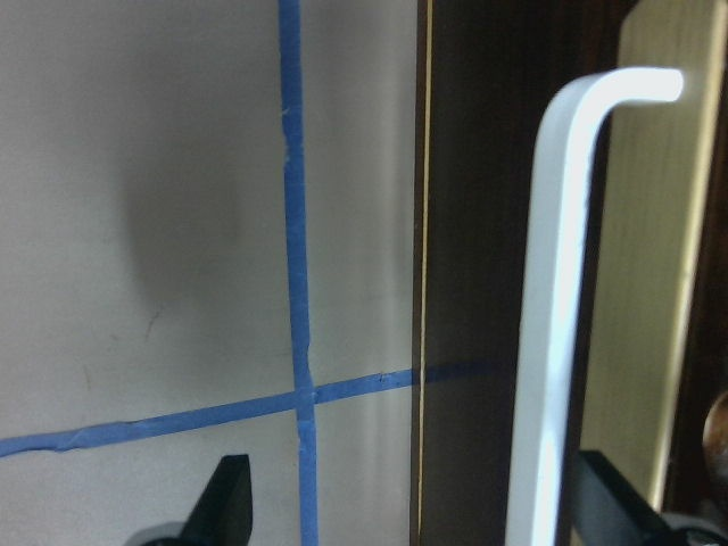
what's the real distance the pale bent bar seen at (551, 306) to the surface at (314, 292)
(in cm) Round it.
Close to 16 centimetres.

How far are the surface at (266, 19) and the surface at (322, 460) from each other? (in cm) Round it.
They're about 23 centimetres apart.

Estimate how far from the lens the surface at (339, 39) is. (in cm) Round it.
25 centimetres or so.

